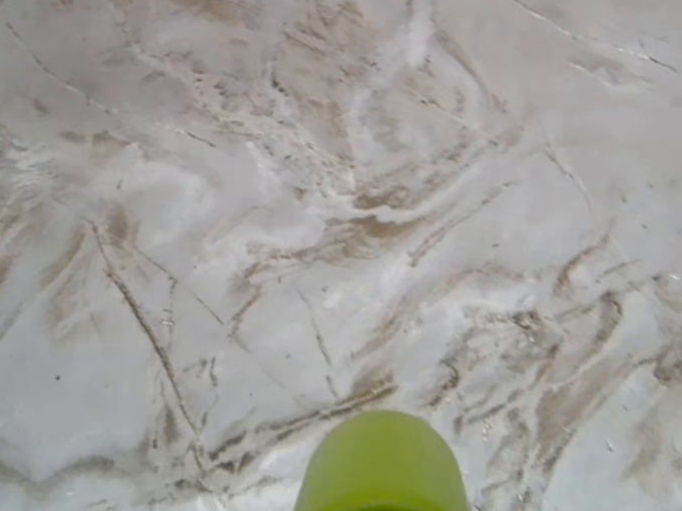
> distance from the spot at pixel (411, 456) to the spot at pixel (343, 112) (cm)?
20.0
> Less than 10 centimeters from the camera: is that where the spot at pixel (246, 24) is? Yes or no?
No.
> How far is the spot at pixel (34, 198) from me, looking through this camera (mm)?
291
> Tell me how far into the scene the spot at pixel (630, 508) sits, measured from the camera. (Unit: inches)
10.9
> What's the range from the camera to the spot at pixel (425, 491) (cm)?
9.8
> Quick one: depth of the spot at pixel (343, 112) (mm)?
288
